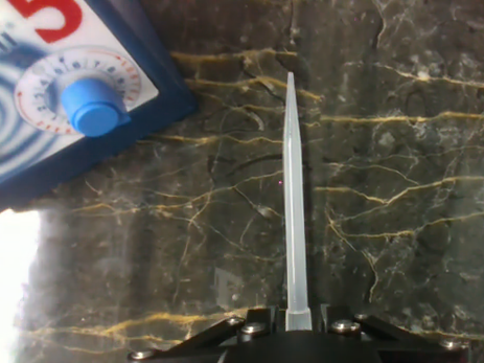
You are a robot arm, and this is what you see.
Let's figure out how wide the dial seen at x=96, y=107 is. 2.2cm
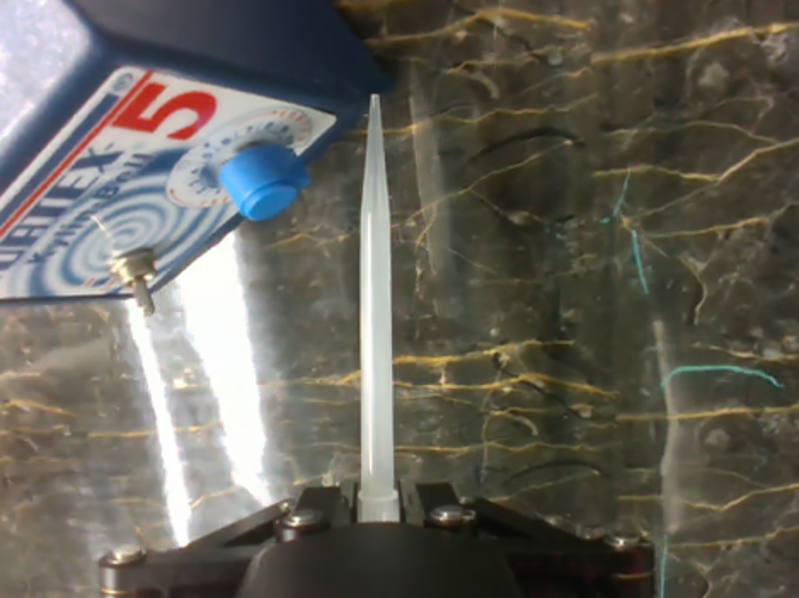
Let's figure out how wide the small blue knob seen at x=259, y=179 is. 2.5cm
